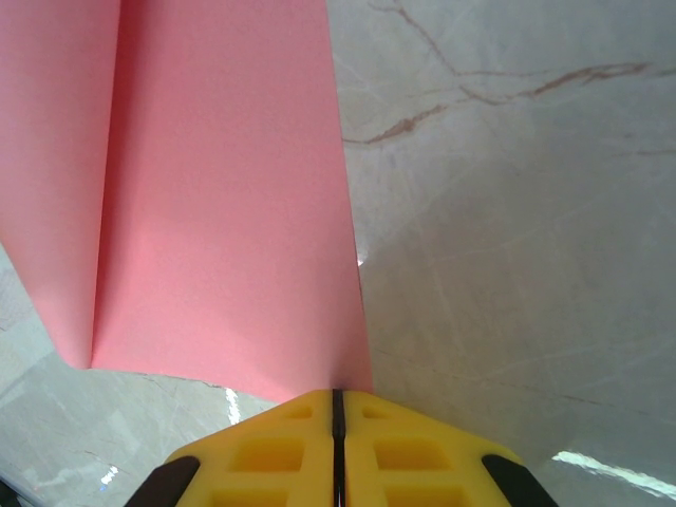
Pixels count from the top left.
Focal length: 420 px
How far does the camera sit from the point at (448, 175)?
Roughly 6.1 centimetres.
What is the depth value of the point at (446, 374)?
Roughly 7.6 centimetres.
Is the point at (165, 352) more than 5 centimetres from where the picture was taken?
Yes.
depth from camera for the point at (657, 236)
Roughly 5.2 centimetres.
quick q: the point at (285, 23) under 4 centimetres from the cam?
No.
